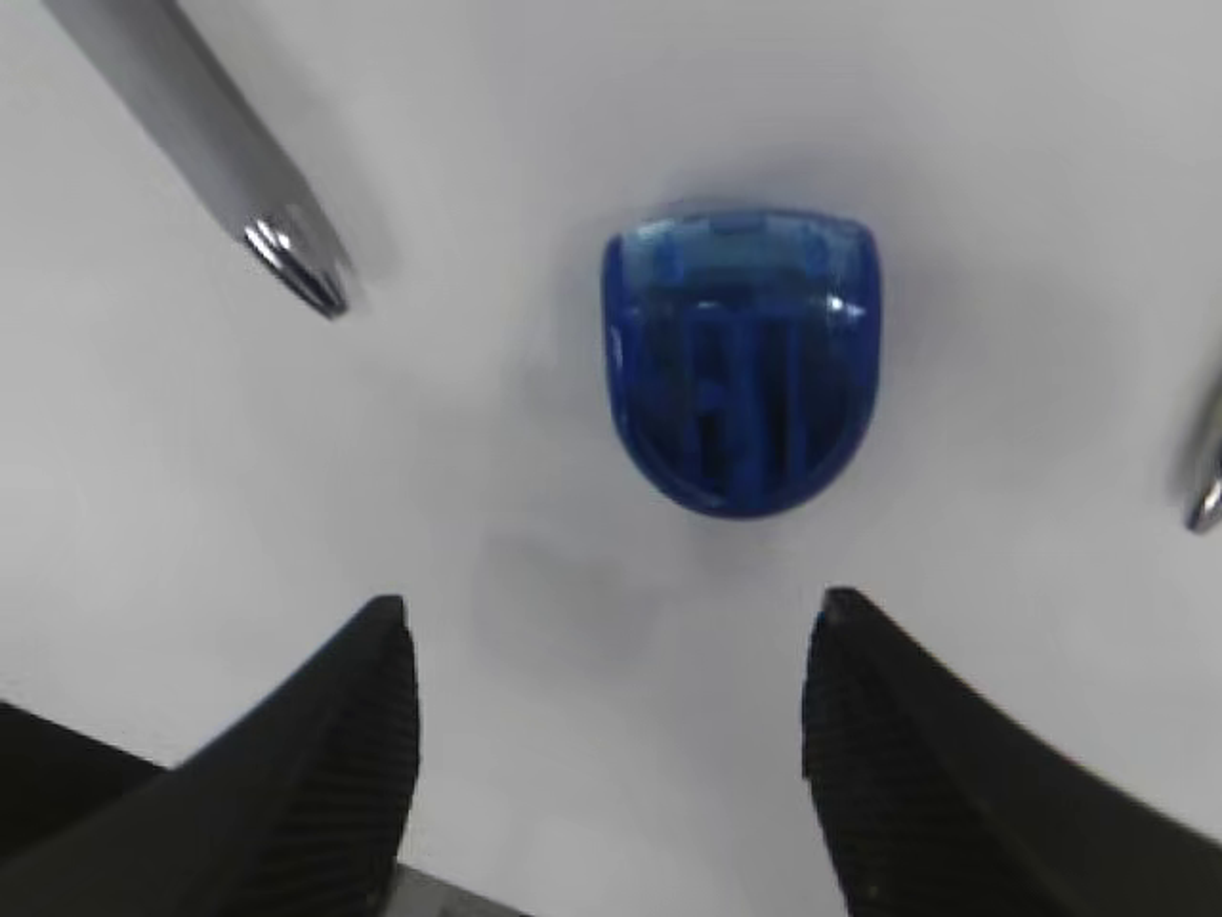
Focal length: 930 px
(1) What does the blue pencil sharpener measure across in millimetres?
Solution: Probably around 37mm.
